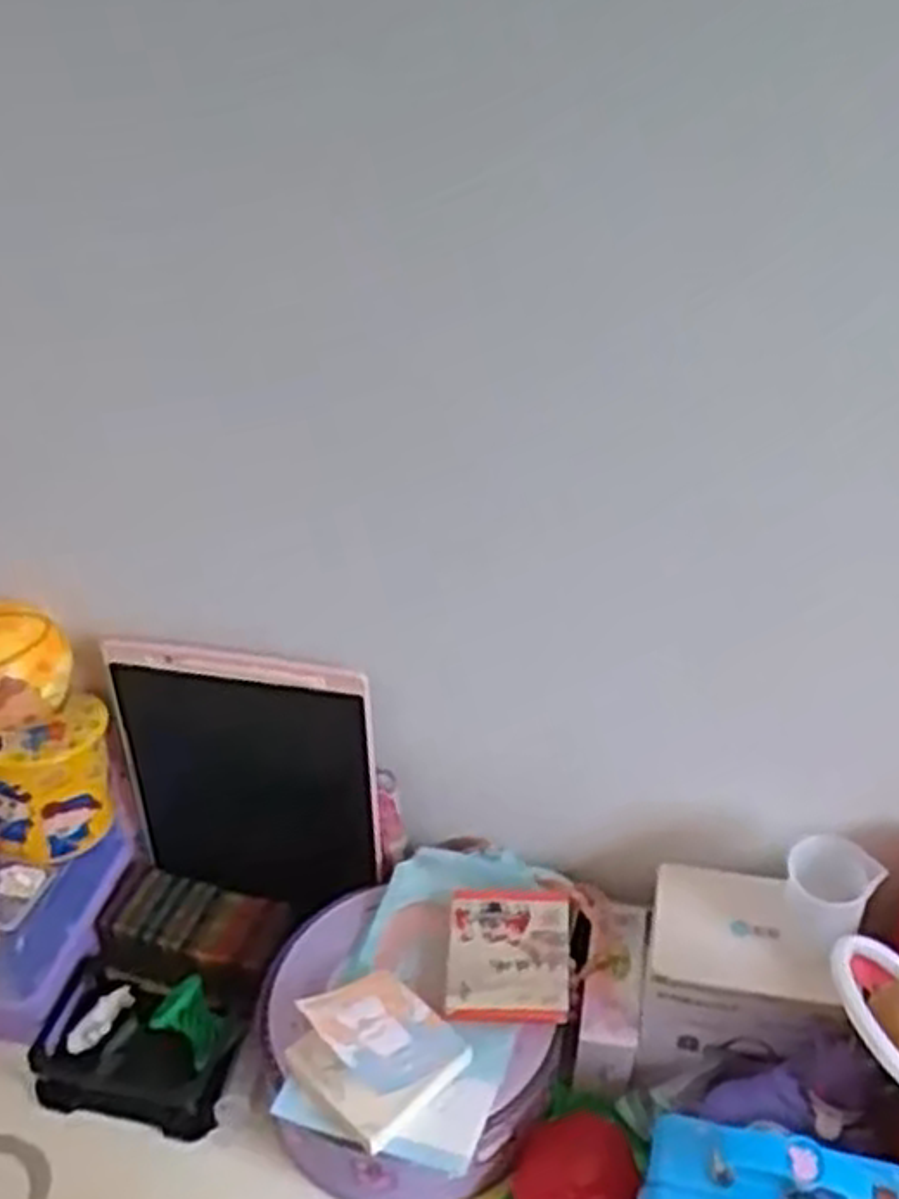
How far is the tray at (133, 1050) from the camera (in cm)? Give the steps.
Edge pixels: (43, 1023), (226, 1083)
Physical size ~ 14.2 cm
Apparent size = sqrt((226 - 43)**2 + (1083 - 1023)**2) = 193 px
Focal length ~ 1140 px
Distance from the camera = focal length * physical size / apparent size = 1140 * 14.2 / 193 = 83.9 cm
